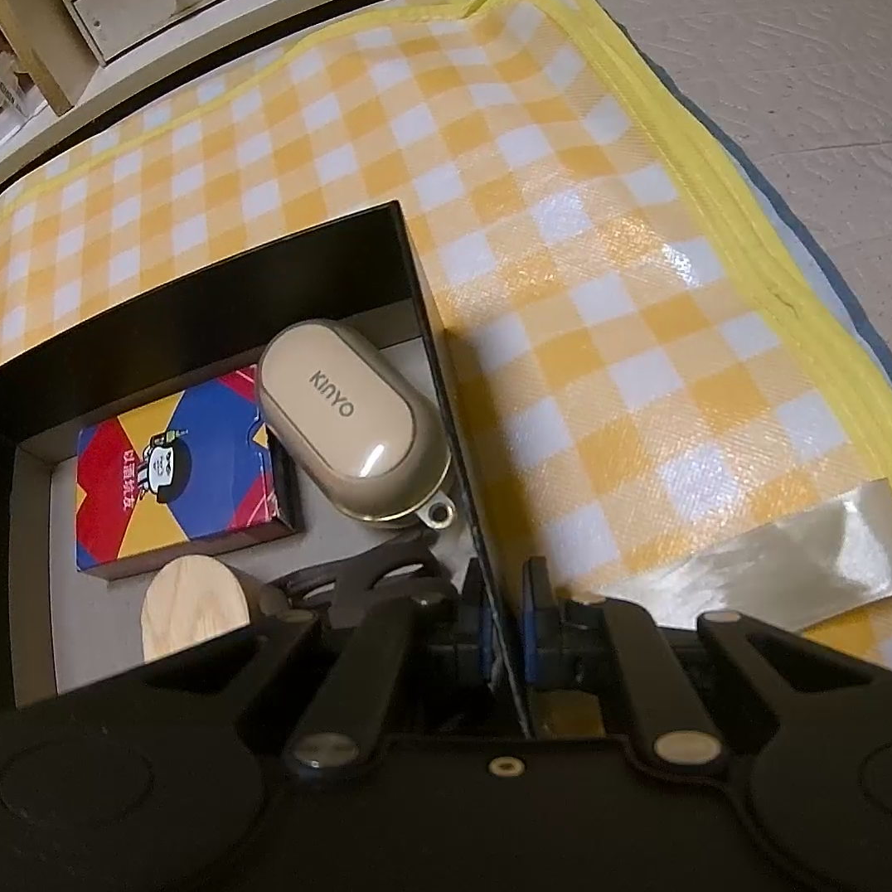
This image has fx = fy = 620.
Operator: After turning this image 90 degrees to the right, is the black box near 7,429 in the top or bottom half?
Robot: top
Operator: To bring the black box near 7,429 to the middle of the view, should the image content be dragged left or right?
Robot: right
